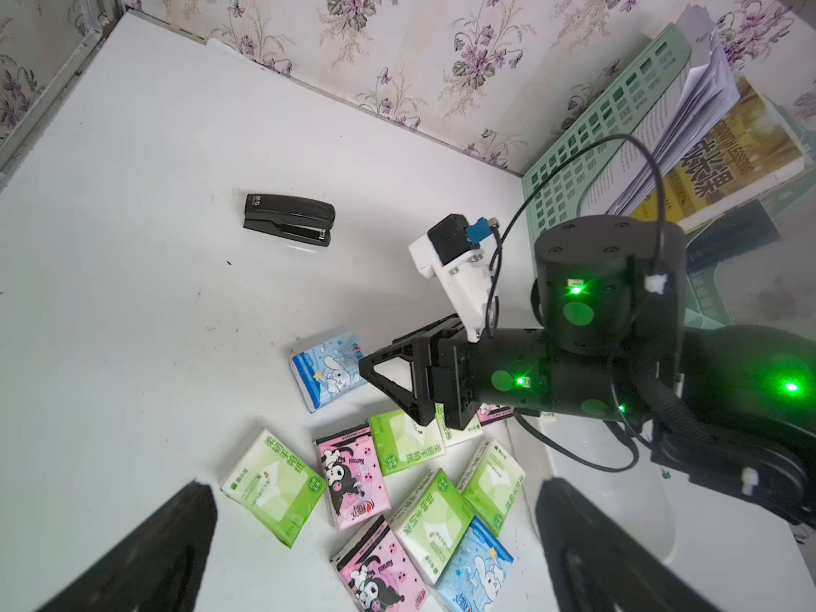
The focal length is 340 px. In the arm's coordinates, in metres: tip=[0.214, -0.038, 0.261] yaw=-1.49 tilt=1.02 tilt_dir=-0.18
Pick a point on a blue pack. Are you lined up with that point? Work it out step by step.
Blue pack: at (328, 374)
Where the gripper would land if lowered vertically: (272, 499)
Gap right in the picture ~ 0.040 m
Gap up in the picture ~ 0.103 m
Picture right, in the arm's axes = (cos(yaw), sin(yaw)) = (cos(-1.49), sin(-1.49)) = (0.081, -0.997)
Picture up, in the arm's axes = (-sin(yaw), cos(yaw)) = (0.997, 0.081)
Move = gap right * picture right + gap up * picture up = 0.040 * (0.081, -0.997) + 0.103 * (0.997, 0.081) = (0.106, -0.032) m
New position = tip + move = (0.214, -0.038) + (0.106, -0.032) = (0.320, -0.070) m
Length of the move = sqrt(0.106**2 + (-0.032)**2) = 0.111 m
Lined up (within 0.02 m)? 0.111 >= 0.02, so no
